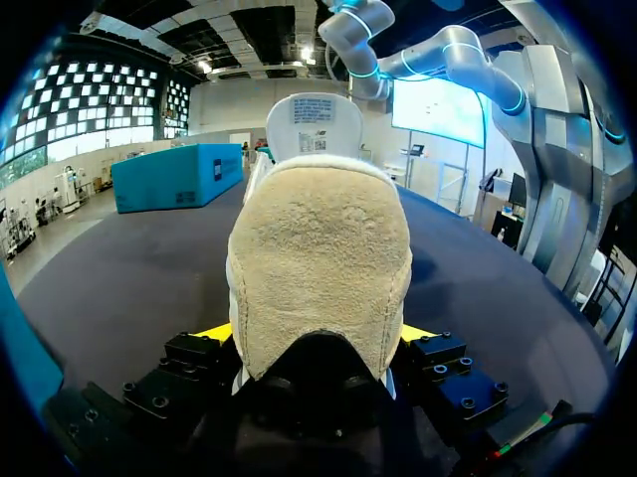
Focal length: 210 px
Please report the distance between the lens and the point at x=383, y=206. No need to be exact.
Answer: 0.07 meters
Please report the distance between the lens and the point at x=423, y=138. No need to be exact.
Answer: 3.24 meters
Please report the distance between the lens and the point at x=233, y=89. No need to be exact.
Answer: 4.86 meters
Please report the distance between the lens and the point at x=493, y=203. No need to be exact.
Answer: 2.03 meters
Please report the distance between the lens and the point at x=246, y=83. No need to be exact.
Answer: 4.84 meters
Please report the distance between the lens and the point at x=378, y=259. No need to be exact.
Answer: 0.07 meters
